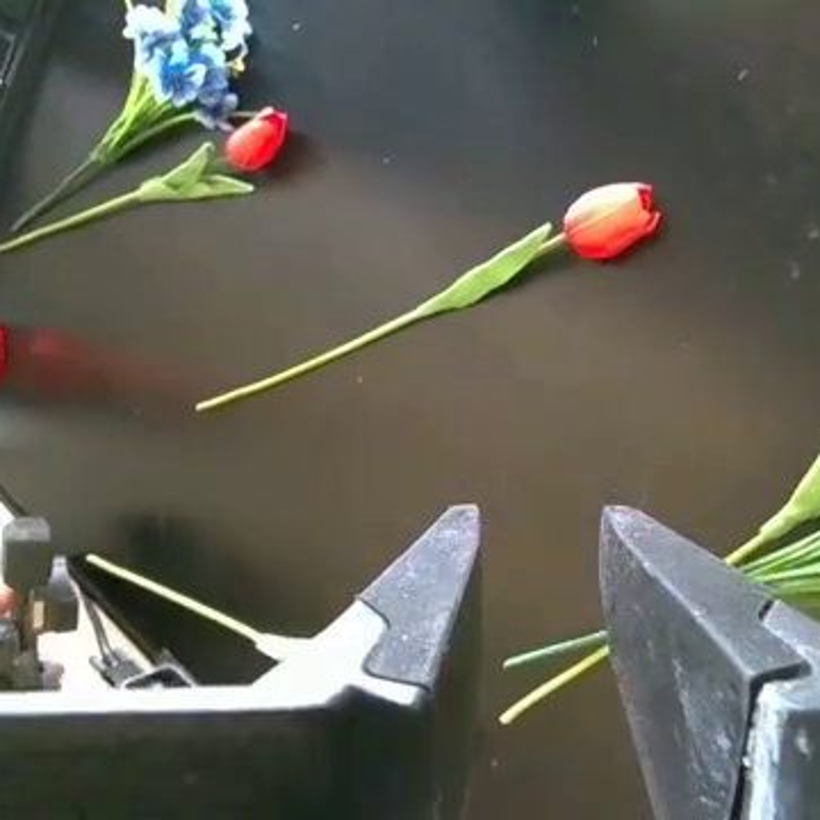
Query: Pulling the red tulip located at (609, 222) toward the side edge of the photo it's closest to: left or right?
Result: right
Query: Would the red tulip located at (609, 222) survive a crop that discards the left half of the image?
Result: yes
